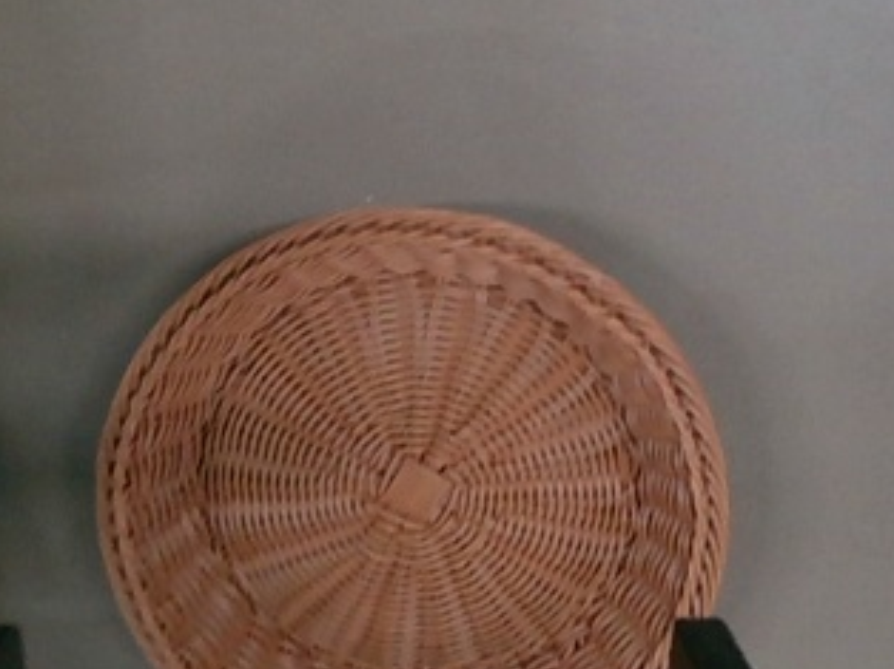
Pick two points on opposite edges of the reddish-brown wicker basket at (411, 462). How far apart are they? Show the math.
Actual span ≈ 29.0 cm
Edge pixels: (101, 503), (724, 503)
Span in pixels = 724 - 101 = 623 px
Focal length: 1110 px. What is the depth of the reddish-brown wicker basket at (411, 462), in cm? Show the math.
Distance from the camera = focal length × actual span / span in pixels = 1110 × 29.0 / 623 = 51.7 cm
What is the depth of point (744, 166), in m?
0.53
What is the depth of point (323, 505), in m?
0.56
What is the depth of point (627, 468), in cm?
54.8
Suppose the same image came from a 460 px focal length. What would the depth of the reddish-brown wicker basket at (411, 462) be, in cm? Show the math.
Distance from the camera = focal length × actual span / span in pixels = 460 × 29.0 / 623 = 21.4 cm
